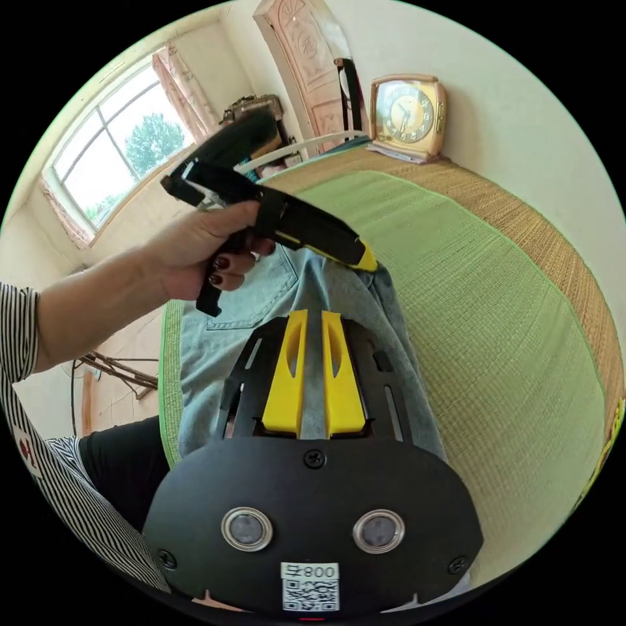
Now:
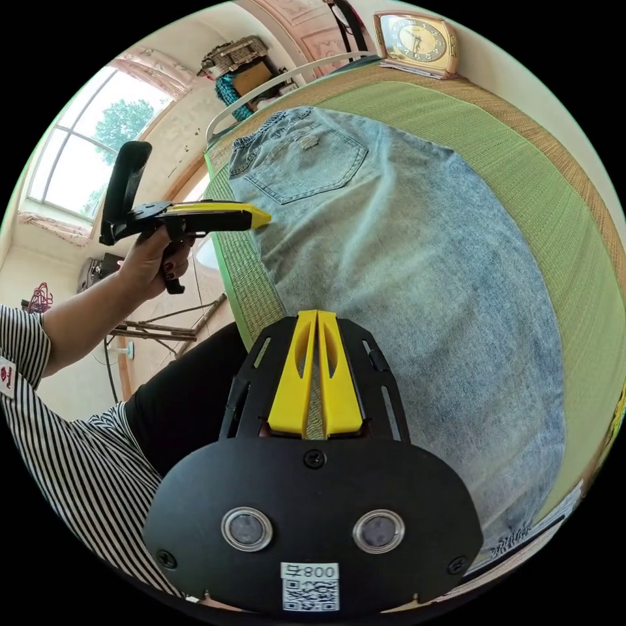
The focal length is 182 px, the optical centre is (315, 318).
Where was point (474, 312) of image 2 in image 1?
hidden
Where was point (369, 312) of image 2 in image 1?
hidden
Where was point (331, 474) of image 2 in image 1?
on the gripper
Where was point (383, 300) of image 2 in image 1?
hidden
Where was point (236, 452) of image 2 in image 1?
on the gripper
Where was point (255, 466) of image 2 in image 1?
on the gripper
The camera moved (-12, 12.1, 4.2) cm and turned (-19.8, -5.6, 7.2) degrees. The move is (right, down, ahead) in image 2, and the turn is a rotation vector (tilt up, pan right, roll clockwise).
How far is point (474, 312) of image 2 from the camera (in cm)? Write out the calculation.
Same point in image 1: hidden, so can't triangulate
Estimated depth ≈ 16.6 cm
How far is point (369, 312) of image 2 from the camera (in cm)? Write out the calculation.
Same point in image 1: hidden, so can't triangulate
Estimated depth ≈ 21.1 cm
